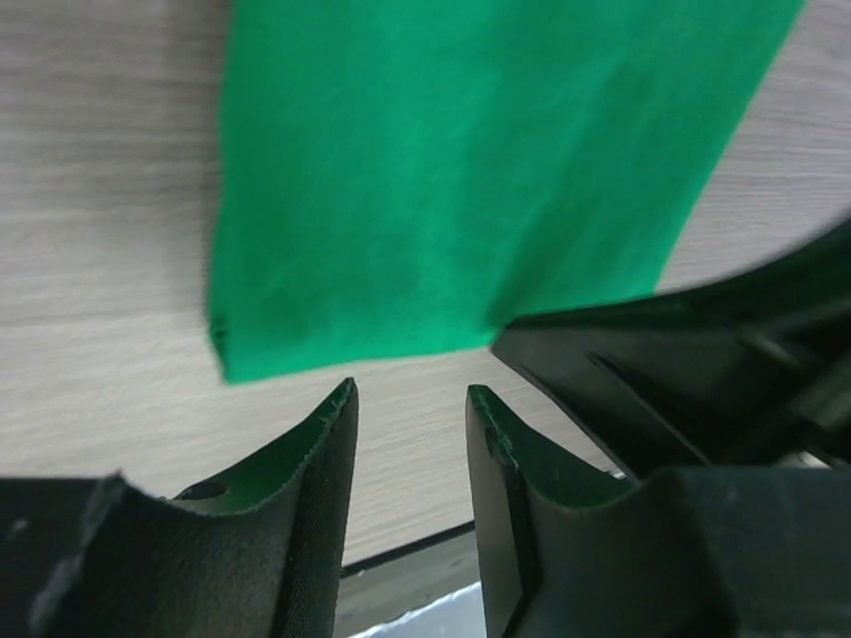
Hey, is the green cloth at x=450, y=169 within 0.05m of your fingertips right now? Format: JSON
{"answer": false}
